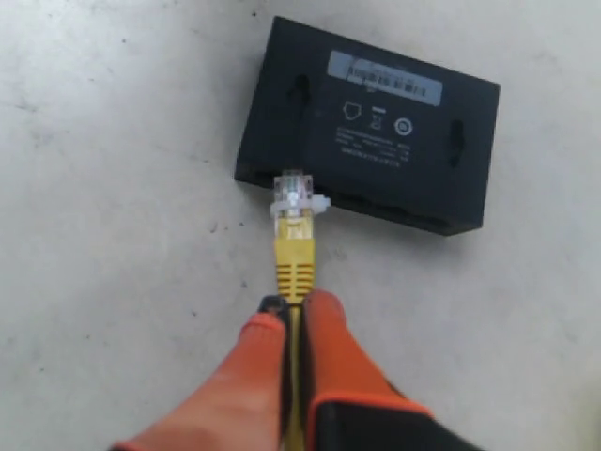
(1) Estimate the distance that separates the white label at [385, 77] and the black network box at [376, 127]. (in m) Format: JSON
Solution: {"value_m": 0.018}
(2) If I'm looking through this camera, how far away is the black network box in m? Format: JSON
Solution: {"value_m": 0.149}
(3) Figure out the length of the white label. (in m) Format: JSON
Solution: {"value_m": 0.039}
